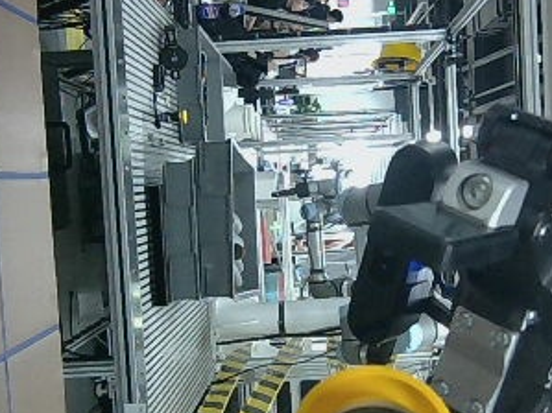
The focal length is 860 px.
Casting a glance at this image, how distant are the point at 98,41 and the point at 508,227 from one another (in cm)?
190.0

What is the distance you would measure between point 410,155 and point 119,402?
5.913 feet

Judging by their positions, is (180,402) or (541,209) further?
(180,402)

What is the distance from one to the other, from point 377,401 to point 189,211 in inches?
81.38

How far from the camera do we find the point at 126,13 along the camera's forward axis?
2079mm

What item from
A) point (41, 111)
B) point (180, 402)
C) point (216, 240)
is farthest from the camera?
point (180, 402)

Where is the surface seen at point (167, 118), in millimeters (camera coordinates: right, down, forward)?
(-319, -256, 2532)

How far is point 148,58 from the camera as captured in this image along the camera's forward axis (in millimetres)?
2298

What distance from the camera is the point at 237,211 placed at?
236.4cm

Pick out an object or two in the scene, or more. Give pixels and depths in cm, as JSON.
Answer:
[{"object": "cap", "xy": [373, 408], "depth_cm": 18.5}]

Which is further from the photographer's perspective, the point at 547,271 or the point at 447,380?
the point at 447,380

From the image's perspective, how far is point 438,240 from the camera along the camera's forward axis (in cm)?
19.5

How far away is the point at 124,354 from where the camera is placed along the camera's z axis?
2.028 meters

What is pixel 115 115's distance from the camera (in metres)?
2.020

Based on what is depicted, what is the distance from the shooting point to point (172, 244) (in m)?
2.239

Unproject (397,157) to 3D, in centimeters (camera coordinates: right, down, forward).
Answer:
(5.0, -2.0, 35.1)

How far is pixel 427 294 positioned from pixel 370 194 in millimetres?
61

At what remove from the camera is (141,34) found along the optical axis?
7.335ft
